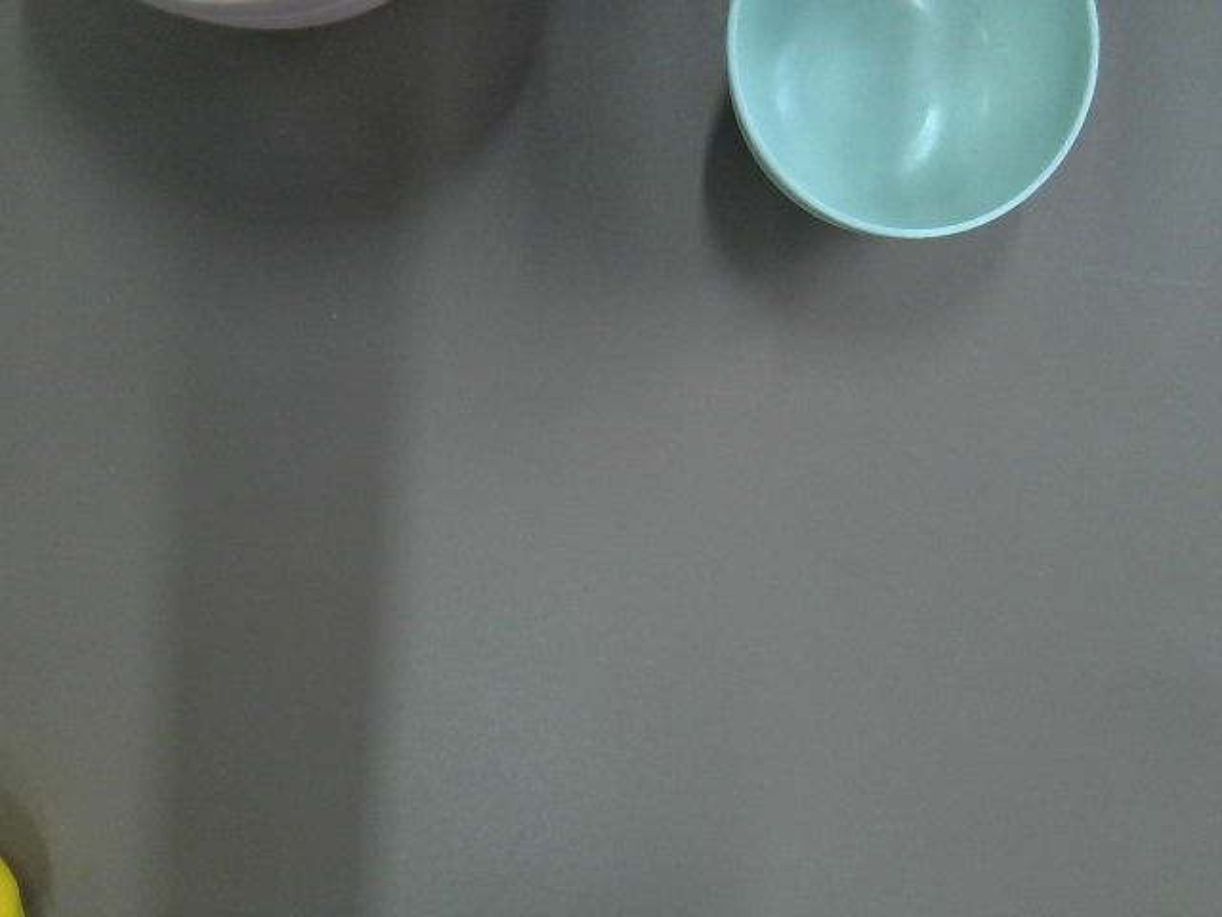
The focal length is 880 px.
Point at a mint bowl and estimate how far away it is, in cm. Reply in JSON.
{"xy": [913, 109], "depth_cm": 36.3}
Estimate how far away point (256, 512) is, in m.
0.364
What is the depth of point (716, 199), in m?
0.368
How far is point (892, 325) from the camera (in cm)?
37.6
